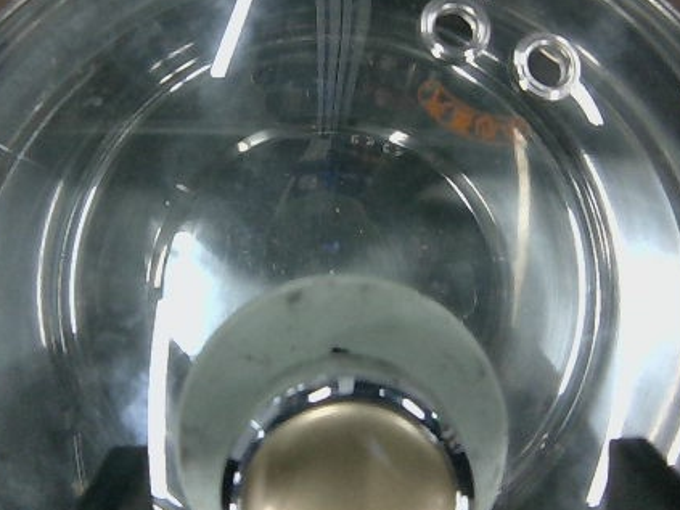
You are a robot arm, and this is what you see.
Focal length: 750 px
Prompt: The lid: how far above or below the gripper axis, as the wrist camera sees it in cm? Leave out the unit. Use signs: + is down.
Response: -2

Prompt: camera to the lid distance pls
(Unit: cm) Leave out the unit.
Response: 23

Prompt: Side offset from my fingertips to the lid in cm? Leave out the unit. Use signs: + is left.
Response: -9

